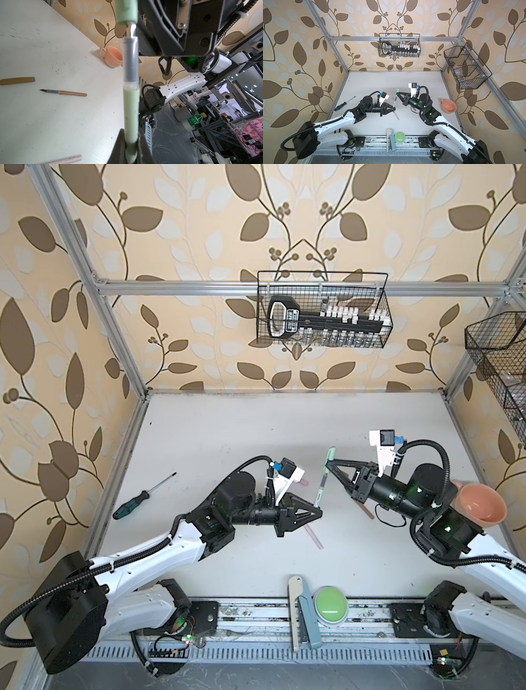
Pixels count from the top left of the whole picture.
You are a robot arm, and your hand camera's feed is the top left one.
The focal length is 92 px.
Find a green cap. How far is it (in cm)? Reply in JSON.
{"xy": [126, 11], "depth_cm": 5.1}
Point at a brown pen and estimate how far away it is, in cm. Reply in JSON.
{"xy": [64, 92], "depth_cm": 28.6}
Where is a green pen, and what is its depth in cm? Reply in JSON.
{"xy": [130, 108], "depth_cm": 6.4}
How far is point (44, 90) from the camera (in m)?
0.259
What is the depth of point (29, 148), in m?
0.187
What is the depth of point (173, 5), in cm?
8.9
